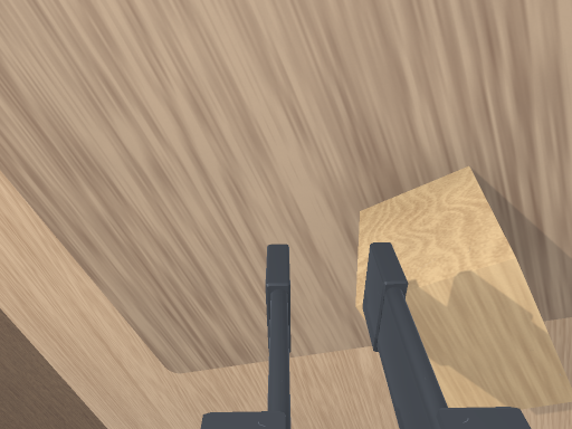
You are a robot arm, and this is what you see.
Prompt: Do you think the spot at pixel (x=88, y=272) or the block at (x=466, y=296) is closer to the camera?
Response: The block at (x=466, y=296), it seems.

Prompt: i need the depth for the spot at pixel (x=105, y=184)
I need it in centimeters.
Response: Close to 25.1 cm.

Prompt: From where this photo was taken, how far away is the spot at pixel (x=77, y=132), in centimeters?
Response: It's about 23.4 cm away.

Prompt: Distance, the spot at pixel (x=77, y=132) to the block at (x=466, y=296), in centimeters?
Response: That's roughly 22.8 cm.

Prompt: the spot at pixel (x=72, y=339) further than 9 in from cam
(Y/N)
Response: Y

